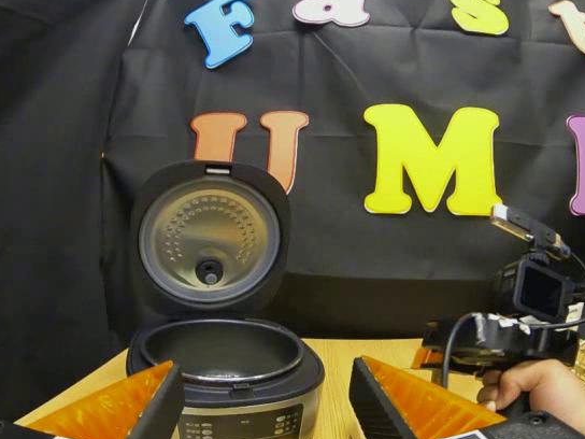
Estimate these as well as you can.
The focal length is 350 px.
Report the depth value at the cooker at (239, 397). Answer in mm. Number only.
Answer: 256
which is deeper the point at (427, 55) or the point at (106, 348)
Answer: point at (106, 348)
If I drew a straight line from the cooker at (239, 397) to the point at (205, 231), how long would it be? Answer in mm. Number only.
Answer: 257
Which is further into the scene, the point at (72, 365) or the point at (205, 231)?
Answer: point at (72, 365)
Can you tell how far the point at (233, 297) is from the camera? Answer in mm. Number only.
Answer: 467
